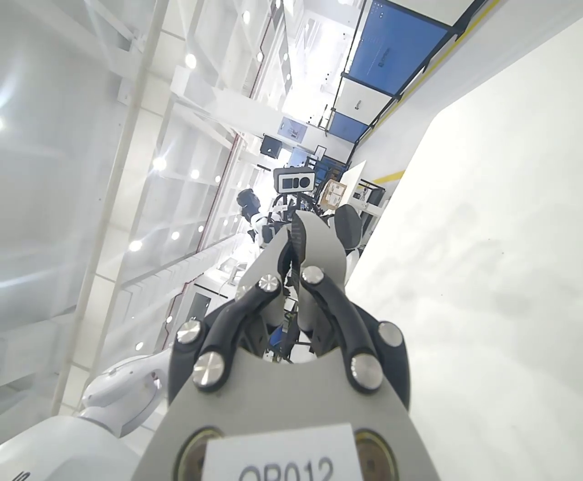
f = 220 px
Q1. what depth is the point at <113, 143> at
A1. I'd estimate 2.95m.

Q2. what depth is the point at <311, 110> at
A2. I'd estimate 5.12m.

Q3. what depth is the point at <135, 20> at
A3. I'd estimate 2.64m.

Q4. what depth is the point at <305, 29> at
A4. I'd estimate 4.76m.

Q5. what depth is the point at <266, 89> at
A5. I'd estimate 5.01m.

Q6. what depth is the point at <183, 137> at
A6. I'd estimate 3.83m.

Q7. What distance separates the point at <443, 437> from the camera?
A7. The point at <443, 437> sits about 0.21m away.

